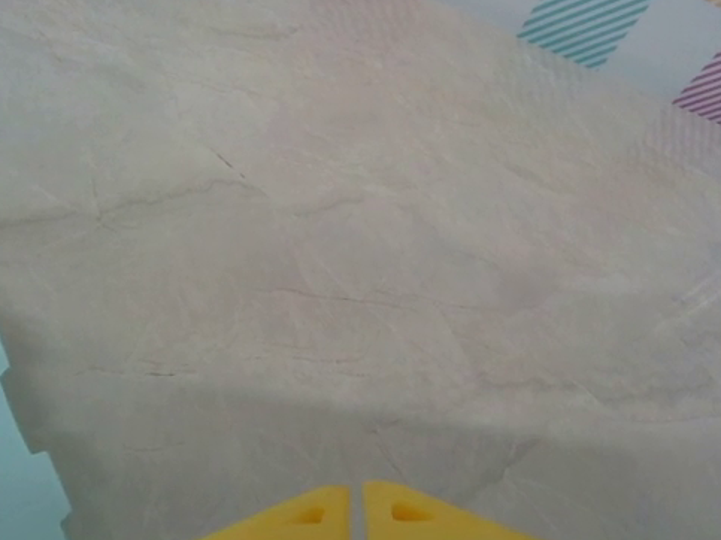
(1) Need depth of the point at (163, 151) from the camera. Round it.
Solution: 27 cm.
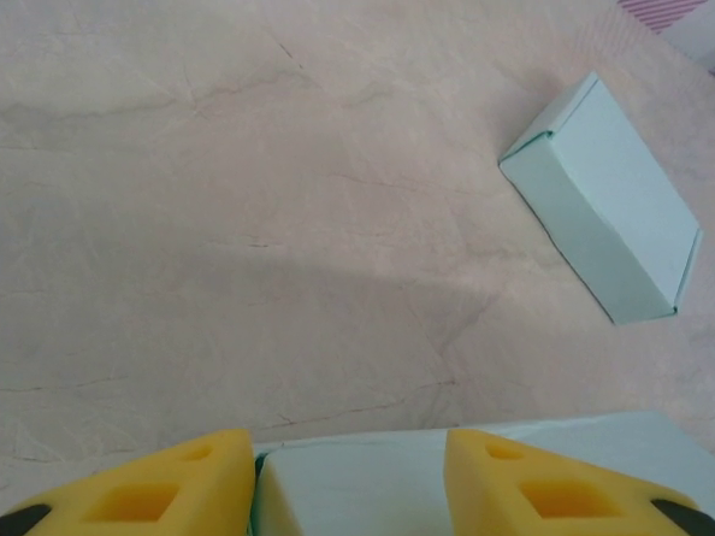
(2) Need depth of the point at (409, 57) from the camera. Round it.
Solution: 31 cm.
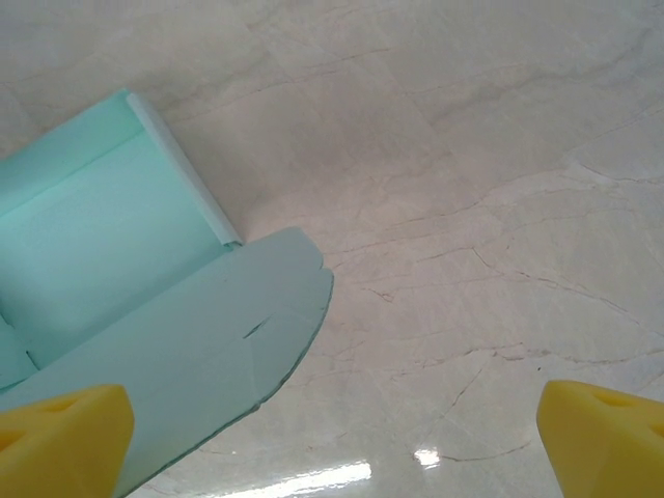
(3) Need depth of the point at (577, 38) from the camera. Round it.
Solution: 28 cm.
